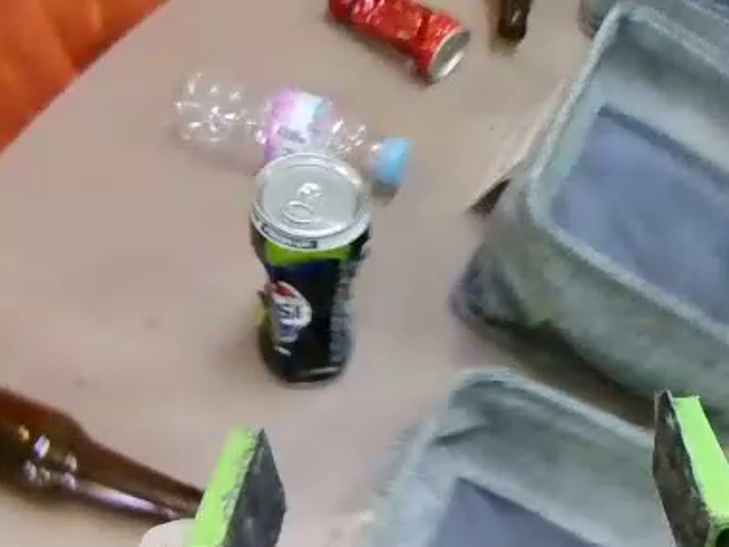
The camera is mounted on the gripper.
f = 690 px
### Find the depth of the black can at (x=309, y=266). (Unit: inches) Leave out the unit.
12.7

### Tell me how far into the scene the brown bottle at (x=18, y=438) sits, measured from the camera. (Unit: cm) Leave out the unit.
32.5

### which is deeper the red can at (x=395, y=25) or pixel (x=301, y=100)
red can at (x=395, y=25)

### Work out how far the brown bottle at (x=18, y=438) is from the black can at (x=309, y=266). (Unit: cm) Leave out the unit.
17.9

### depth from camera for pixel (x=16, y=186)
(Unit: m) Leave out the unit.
0.461

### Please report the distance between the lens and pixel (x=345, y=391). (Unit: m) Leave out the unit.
0.409

